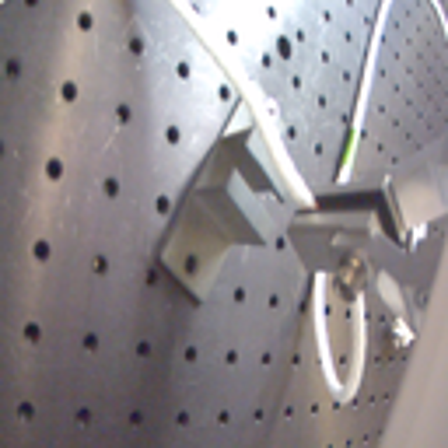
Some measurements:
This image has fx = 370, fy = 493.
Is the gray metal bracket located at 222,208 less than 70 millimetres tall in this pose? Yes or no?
Yes.
